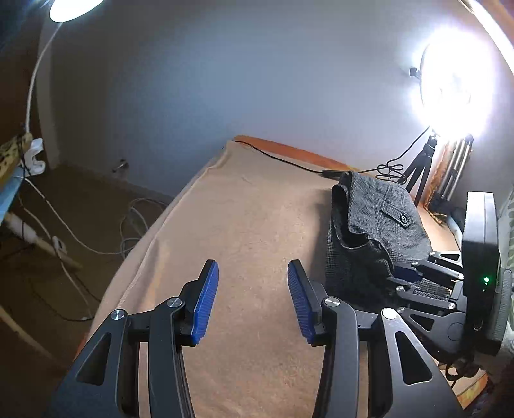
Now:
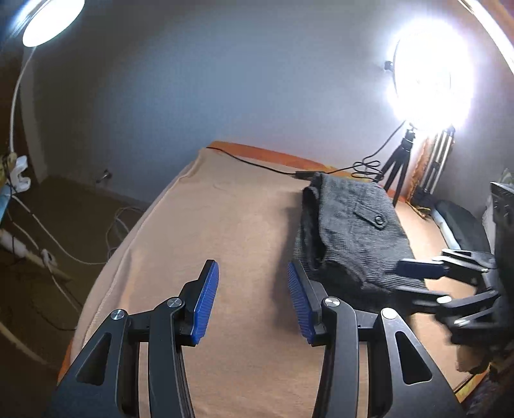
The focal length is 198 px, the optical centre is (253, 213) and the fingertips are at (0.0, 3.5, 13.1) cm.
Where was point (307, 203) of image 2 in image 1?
[336, 201]
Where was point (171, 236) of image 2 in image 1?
[198, 227]
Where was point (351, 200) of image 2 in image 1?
[378, 199]
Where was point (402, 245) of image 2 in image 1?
[424, 245]
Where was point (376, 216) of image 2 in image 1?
[401, 215]
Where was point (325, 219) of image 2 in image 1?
[354, 215]
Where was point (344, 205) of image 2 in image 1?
[372, 202]
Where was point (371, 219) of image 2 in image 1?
[396, 218]
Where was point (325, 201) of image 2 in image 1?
[354, 197]
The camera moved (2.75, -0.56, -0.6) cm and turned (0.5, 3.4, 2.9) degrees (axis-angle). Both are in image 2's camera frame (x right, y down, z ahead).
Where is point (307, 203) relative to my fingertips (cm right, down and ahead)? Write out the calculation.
Same point in image 1: (336, 201)
Lens distortion: too large to triangulate
Depth by eye ≈ 30.6 cm
Right of the camera ≈ 8.5 cm
Down from the camera ≈ -1.6 cm
From the fingertips = (right, down, depth) - fingertips = (8.5, -1.6, 30.6) - (0.0, 3.5, 13.1) = (8.5, -5.1, 17.5) cm
Between the fingers? no
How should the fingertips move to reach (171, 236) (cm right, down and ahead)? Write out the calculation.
Same point in image 1: (198, 227)
Lens distortion: too large to triangulate
Depth by eye ≈ 23.7 cm
Right of the camera ≈ -10.5 cm
Down from the camera ≈ 2.9 cm
From the fingertips = (right, down, depth) - fingertips = (-10.5, 2.9, 23.7) - (0.0, 3.5, 13.1) = (-10.5, -0.6, 10.6) cm
Between the fingers? no
